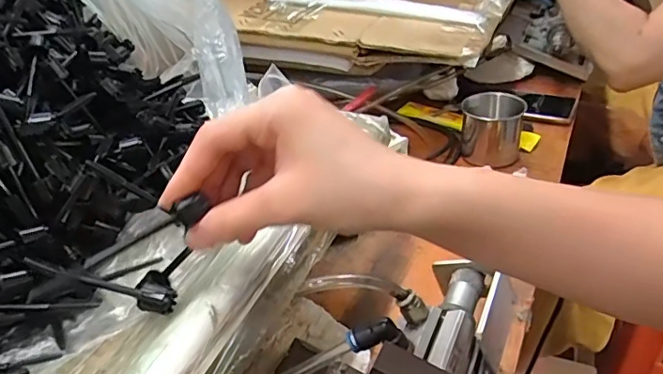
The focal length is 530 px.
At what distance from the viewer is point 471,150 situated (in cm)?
66.2

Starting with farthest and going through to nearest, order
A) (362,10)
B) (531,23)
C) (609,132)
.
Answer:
(609,132) > (531,23) > (362,10)

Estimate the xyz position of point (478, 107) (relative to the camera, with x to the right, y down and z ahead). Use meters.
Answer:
(0.184, -0.099, 0.659)

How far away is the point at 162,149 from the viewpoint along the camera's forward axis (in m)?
0.410

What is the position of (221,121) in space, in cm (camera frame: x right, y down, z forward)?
(-5.3, -3.1, 25.4)

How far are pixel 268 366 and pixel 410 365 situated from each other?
0.118 meters

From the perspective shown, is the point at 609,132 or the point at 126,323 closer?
the point at 126,323

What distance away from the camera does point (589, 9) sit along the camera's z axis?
0.634 m

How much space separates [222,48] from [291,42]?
367mm

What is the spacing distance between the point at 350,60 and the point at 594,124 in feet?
2.219

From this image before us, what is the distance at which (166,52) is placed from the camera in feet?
1.893

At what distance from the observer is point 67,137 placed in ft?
1.184

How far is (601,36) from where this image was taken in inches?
25.40

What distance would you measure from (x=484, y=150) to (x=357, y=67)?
20.7 centimetres

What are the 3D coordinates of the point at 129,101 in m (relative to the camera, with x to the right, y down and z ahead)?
(-0.159, -0.068, 0.415)

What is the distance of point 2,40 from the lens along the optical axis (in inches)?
13.81

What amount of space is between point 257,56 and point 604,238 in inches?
24.70

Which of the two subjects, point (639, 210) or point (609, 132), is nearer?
point (639, 210)

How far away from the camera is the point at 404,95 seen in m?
0.797

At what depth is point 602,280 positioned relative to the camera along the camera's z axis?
0.897 ft

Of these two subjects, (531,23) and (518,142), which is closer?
(518,142)

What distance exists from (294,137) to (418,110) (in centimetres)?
55.1

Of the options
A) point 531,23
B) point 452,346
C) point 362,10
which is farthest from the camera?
point 531,23
